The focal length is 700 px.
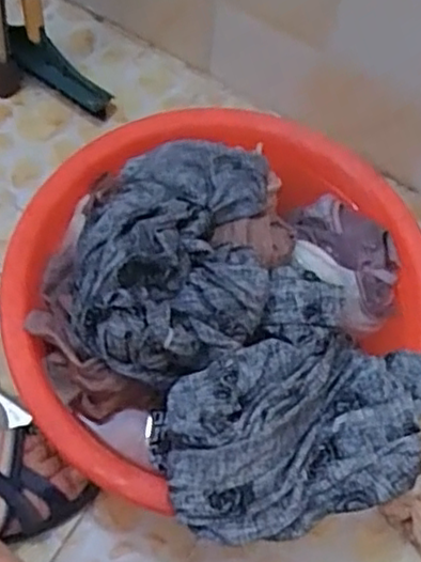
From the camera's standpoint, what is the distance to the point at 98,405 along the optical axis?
0.61m

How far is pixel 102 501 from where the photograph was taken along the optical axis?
0.68 metres

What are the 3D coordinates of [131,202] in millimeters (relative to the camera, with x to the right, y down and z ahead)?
(-69, -70, 617)

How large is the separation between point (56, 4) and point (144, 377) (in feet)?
1.82

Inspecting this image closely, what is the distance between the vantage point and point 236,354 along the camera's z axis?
0.57 m

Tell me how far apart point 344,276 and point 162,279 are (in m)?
0.20

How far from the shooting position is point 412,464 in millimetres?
561

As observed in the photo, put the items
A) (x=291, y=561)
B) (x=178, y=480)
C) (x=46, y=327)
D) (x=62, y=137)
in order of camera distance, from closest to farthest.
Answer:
(x=178, y=480), (x=46, y=327), (x=291, y=561), (x=62, y=137)

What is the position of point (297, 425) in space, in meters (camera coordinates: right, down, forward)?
(0.069, 0.115, 0.572)

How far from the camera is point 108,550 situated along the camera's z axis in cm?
66.8

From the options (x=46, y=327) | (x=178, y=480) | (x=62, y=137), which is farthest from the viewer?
(x=62, y=137)

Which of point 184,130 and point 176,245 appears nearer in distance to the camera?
point 176,245

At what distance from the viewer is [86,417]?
606mm

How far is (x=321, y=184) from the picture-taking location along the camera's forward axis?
72.6 cm

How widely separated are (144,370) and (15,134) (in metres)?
0.40

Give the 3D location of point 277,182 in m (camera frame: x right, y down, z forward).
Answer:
(0.069, -0.102, 0.719)

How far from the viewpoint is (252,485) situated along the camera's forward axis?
53.6 cm

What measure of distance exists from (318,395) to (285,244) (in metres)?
0.16

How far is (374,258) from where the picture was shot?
69.0 centimetres

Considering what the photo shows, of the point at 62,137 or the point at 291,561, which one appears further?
the point at 62,137

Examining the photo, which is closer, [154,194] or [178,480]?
[178,480]

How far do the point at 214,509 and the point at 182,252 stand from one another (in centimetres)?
20.0

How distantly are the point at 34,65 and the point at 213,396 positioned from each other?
0.48 meters
